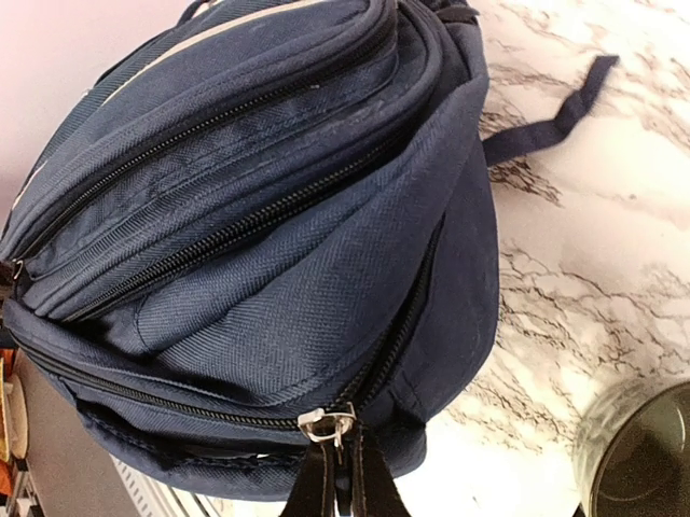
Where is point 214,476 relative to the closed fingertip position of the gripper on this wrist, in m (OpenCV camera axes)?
(-0.041, 0.020, 0.008)

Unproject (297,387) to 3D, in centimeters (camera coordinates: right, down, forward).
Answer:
(-1.0, 3.4, 9.1)

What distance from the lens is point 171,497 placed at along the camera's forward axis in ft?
1.016

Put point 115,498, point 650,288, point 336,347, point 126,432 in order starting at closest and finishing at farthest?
point 336,347 < point 126,432 < point 650,288 < point 115,498

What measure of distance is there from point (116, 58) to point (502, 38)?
1.763 ft

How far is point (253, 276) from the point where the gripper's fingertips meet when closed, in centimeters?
5.2

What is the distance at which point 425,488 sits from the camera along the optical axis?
8.46 inches

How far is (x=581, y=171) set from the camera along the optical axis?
220mm

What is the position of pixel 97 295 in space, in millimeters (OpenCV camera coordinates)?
(-81, 13, 108)

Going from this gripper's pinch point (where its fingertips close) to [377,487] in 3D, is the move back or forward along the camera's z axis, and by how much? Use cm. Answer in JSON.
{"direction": "back", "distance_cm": 2.9}

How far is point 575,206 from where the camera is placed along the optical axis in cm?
21.8

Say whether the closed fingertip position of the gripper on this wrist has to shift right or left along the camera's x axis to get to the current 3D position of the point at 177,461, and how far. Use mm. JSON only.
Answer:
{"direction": "left", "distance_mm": 56}

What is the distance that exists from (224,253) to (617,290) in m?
0.233

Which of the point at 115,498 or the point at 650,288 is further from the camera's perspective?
the point at 115,498

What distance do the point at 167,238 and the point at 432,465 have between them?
0.220m

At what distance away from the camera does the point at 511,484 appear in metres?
0.191

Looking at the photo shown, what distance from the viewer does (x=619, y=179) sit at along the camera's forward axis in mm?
205

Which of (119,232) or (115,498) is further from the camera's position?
(115,498)

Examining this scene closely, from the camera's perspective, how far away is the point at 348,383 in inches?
3.72

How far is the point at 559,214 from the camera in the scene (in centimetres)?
22.2

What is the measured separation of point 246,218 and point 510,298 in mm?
191

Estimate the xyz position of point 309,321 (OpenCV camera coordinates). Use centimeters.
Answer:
(-0.6, 1.6, 9.0)

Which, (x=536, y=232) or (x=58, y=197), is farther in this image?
(x=536, y=232)

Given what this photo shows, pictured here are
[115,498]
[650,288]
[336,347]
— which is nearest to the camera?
[336,347]

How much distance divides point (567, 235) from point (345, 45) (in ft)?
0.648

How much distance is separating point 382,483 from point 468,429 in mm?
181

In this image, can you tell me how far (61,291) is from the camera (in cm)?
11.0
